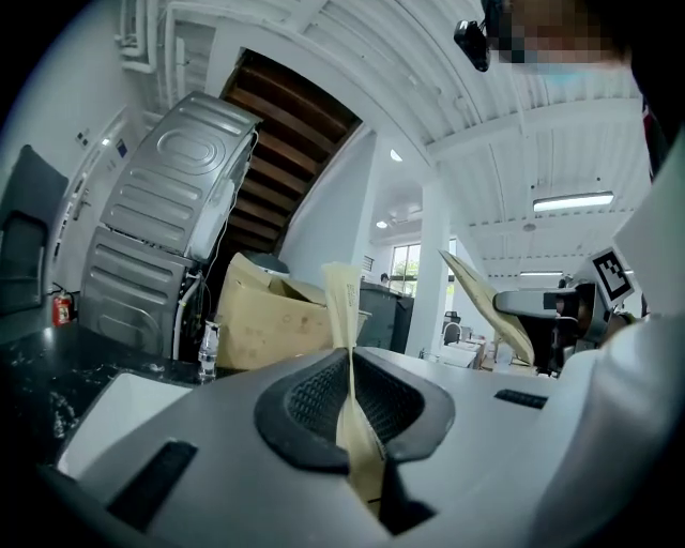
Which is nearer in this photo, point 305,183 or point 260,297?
point 260,297

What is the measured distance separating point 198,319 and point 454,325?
3.272 metres

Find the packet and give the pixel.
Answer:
[343, 306]

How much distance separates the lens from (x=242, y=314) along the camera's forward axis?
0.423 meters

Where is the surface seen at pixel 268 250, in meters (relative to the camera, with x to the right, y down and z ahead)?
(-1.100, -0.291, 2.211)

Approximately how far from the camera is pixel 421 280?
1.453m

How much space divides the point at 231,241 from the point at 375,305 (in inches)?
78.59

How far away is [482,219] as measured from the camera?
2.264m

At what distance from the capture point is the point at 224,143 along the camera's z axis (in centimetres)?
54.2

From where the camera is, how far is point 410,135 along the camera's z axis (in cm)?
115.1

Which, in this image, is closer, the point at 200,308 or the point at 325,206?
the point at 200,308

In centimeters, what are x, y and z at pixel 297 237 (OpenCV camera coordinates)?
(-58.1, -42.2, 193.9)

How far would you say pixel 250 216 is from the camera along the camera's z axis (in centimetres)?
182.0

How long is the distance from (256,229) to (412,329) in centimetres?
216.3

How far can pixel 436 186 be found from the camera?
1553mm

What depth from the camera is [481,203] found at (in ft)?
6.354

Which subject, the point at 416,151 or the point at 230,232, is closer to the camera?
the point at 416,151

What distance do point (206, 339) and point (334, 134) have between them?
1.830m
